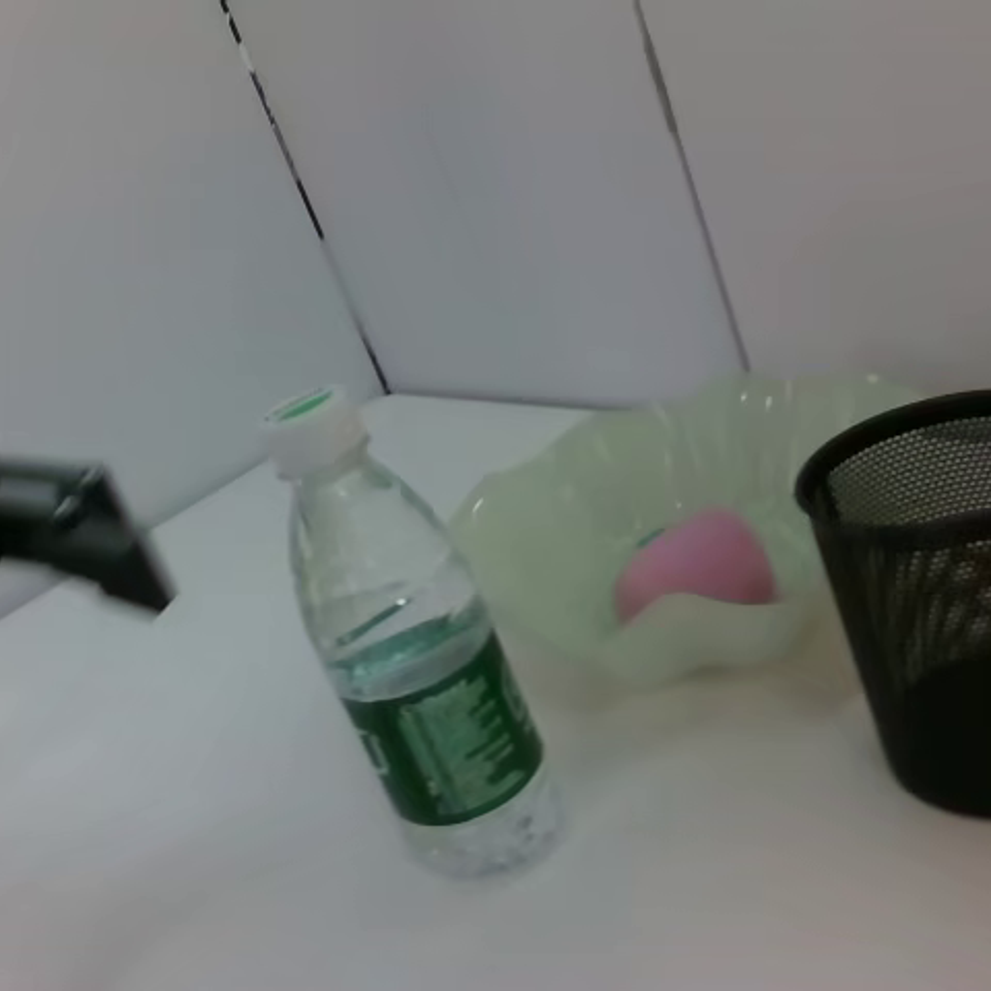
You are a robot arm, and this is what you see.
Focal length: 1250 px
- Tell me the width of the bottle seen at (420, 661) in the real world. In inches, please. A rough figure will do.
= 2
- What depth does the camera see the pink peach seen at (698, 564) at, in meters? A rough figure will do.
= 0.49
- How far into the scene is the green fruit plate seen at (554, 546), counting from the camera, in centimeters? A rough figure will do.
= 59
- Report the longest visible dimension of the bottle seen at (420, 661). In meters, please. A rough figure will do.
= 0.18
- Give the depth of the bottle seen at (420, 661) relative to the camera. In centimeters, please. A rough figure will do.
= 41
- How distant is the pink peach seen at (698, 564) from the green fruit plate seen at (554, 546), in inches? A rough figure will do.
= 5
